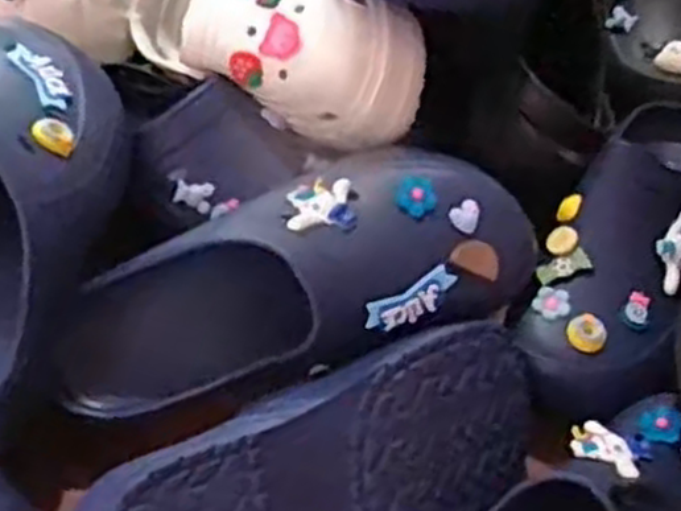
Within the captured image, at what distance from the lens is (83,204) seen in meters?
0.596

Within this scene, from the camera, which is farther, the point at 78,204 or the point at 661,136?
the point at 661,136

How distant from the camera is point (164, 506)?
0.475 meters

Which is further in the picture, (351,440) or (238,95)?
(238,95)

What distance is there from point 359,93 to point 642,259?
209 millimetres

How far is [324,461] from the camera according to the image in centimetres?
51.9

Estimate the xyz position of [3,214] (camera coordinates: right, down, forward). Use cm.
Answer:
(-17.8, -2.1, 55.2)

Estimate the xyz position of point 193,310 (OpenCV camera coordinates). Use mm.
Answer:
(-87, 33, 608)

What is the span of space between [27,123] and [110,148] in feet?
0.173

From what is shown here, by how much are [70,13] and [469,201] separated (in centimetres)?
34.3

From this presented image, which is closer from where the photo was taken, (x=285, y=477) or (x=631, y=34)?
(x=285, y=477)

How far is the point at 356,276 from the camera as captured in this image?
1.923ft

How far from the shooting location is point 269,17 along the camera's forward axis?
68.3 cm

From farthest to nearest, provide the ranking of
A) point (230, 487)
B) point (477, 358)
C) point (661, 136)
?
1. point (661, 136)
2. point (477, 358)
3. point (230, 487)

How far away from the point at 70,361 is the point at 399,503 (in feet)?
0.709

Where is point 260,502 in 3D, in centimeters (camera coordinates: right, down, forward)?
(-3.9, 12.2, 49.8)

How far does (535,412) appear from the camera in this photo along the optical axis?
60.2cm

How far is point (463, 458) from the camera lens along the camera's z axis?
0.563 meters

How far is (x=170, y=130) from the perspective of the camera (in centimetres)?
68.4

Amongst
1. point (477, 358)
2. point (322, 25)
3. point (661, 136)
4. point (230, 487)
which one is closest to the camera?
point (230, 487)

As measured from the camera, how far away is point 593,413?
1.969 ft

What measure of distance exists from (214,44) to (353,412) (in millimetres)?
285

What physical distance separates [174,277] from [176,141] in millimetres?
114
